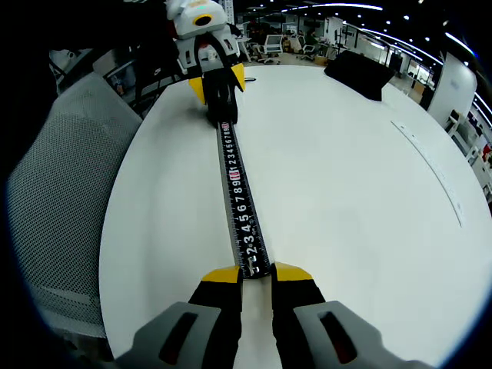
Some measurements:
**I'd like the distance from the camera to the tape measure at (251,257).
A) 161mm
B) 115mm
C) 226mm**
B

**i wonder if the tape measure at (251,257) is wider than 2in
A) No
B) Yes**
A

